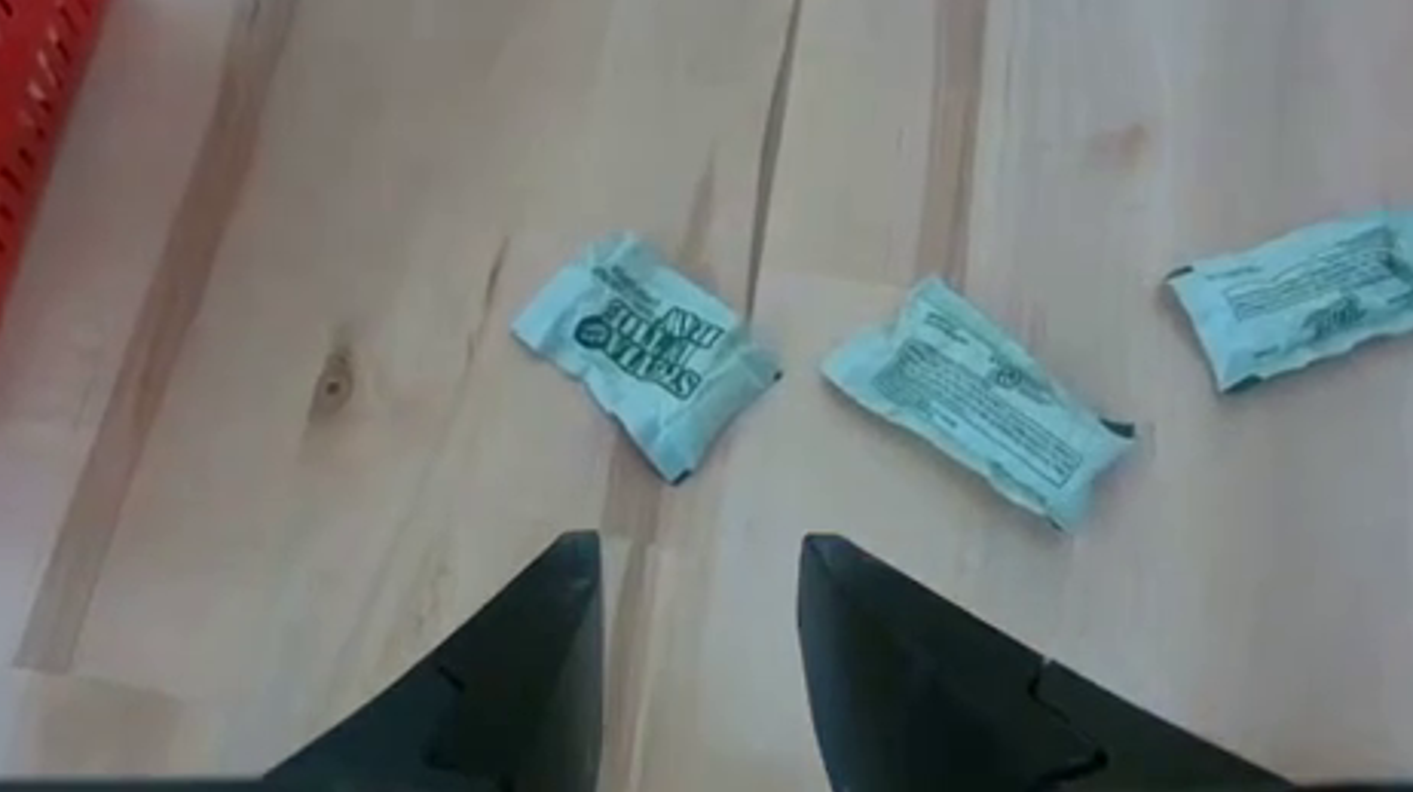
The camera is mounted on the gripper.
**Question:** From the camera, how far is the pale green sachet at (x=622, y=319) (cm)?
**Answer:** About 20.7 cm.

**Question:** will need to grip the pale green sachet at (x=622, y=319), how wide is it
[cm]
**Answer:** About 3.2 cm.

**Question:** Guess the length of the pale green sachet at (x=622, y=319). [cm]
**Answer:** About 4.7 cm.

